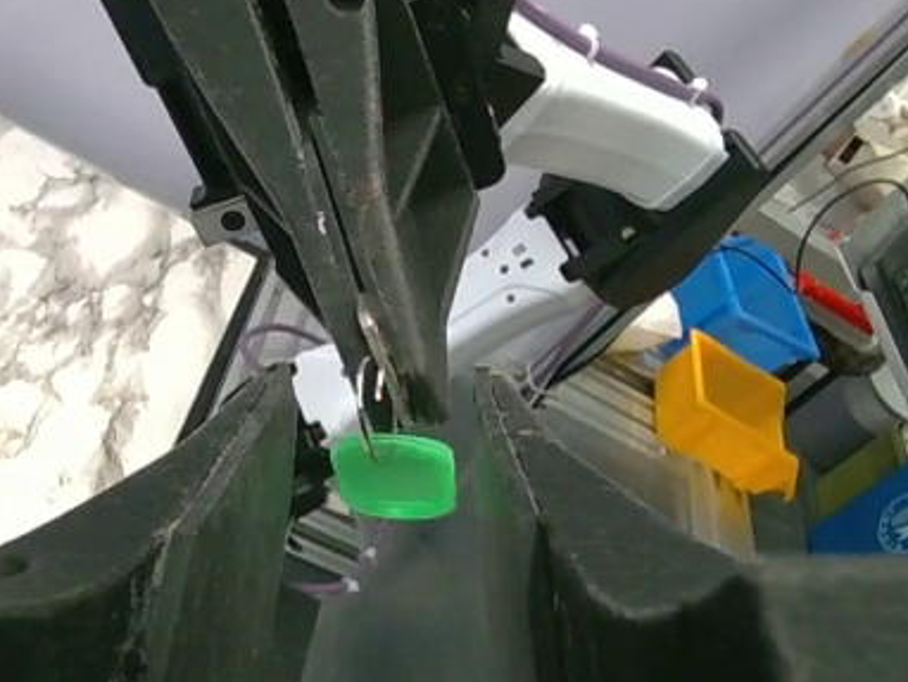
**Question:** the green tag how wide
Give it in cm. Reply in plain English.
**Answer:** Something like 2.0 cm.

